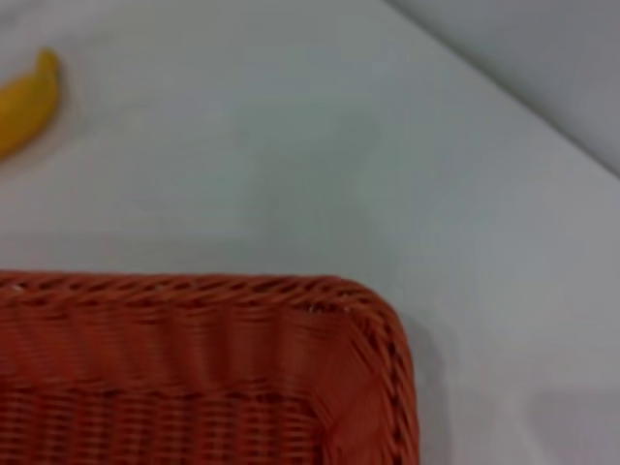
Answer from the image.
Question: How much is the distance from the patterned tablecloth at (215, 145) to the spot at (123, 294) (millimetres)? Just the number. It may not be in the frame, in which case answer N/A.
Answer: N/A

